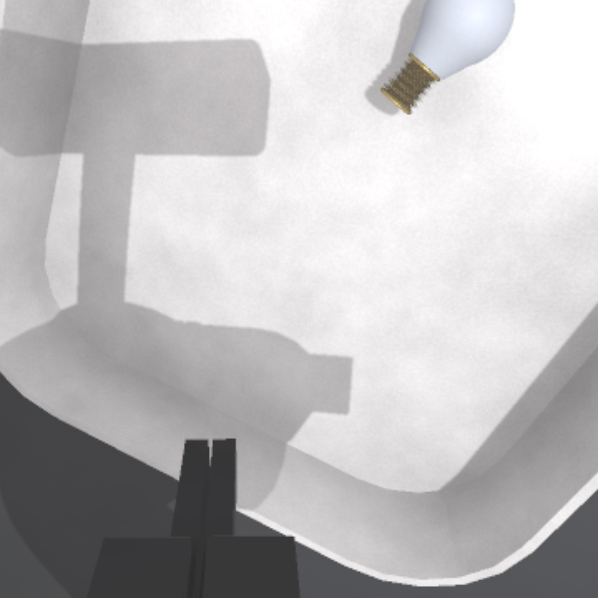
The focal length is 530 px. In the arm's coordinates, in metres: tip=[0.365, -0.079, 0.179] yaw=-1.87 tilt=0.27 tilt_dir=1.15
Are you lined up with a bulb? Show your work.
Bulb: at (449, 44)
Where the gripper would land: (285, 304)
Error right in the image ≈ 0.047 m
Error up in the image ≈ 0.087 m
Image right, in the arm's axes = (cos(yaw), sin(yaw)) = (cos(-1.87), sin(-1.87)) = (-0.295, -0.956)
Image up, in the arm's axes = (-sin(yaw), cos(yaw)) = (0.956, -0.295)
Move = error right × image right + error up × image up = 0.047 × (-0.295, -0.956) + 0.087 × (0.956, -0.295) = (0.069, -0.071) m
Goal = tip + move = (0.365, -0.079) + (0.069, -0.071) = (0.434, -0.150) m
Length of the move = √(0.069² + (-0.071)²) = 0.099 m
Lined up (within 0.02 m)? 0.099 ≥ 0.02, so no
